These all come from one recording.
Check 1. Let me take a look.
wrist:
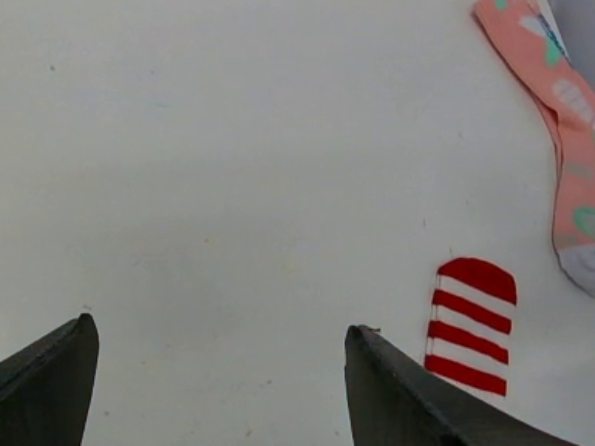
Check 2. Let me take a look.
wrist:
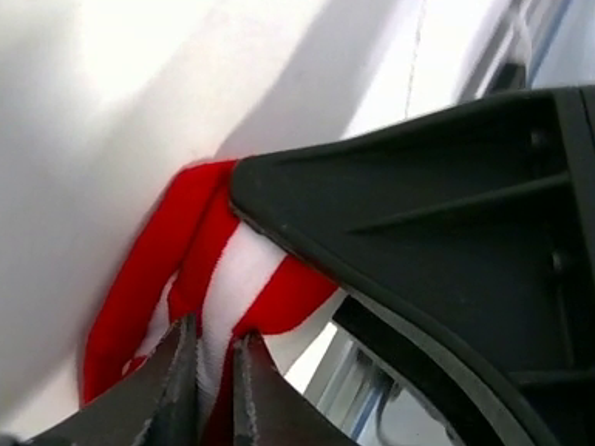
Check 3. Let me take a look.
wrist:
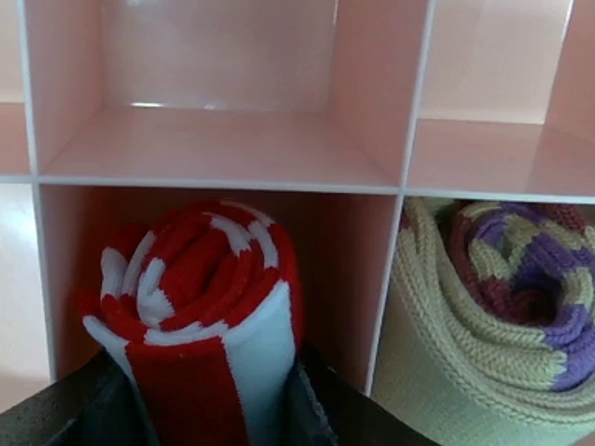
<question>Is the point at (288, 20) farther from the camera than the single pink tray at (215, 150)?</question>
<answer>Yes.</answer>
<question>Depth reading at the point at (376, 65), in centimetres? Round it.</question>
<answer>About 12 centimetres.</answer>
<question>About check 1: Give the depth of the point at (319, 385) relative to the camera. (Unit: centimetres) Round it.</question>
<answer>About 47 centimetres.</answer>
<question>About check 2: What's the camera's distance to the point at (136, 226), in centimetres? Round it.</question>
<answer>About 14 centimetres.</answer>
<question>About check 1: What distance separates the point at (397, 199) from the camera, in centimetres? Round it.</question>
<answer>About 58 centimetres.</answer>
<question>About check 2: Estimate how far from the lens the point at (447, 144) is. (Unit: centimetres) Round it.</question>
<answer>About 15 centimetres.</answer>
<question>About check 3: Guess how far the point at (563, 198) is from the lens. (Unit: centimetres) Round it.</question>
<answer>About 10 centimetres.</answer>
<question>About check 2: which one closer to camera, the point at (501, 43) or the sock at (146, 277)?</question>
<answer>The sock at (146, 277).</answer>
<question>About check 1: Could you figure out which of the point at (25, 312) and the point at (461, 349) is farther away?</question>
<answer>The point at (461, 349).</answer>
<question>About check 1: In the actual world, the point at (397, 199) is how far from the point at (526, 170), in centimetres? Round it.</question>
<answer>About 18 centimetres.</answer>
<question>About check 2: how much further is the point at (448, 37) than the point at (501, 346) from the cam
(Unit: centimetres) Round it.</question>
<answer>About 16 centimetres.</answer>
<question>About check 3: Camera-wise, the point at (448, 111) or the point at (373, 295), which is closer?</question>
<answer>The point at (373, 295).</answer>
